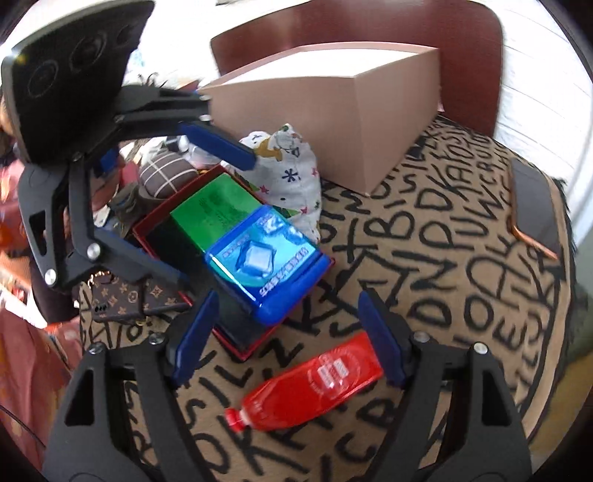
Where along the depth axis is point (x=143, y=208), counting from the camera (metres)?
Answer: approximately 0.198m
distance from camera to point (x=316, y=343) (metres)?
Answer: approximately 0.138m
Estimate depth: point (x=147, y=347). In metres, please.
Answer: approximately 0.063m
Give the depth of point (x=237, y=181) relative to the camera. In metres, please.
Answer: approximately 0.185m
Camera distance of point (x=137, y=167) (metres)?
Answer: approximately 0.289m
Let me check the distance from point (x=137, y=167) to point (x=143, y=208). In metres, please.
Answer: approximately 0.149m
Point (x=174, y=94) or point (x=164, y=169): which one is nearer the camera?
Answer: point (x=174, y=94)
